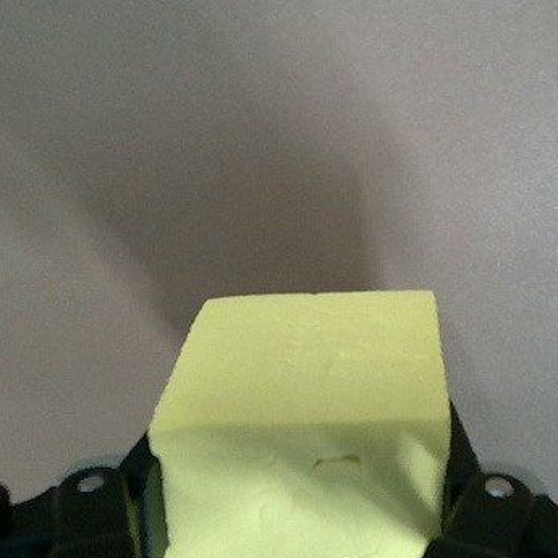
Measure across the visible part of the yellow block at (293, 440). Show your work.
Real size ≈ 5.6 cm
Edges: (151, 440), (448, 440)
Size in the image = 448 − 151 = 297 px
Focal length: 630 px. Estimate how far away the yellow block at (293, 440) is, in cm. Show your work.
Depth = focal length × real size / size in the image = 630 × 5.6 / 297 = 11.9 cm
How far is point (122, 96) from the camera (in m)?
0.205
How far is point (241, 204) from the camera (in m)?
0.211
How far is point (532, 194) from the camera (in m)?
0.203
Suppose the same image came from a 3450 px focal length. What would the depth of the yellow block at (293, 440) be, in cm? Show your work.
Depth = focal length × real size / size in the image = 3450 × 5.6 / 297 = 65.1 cm
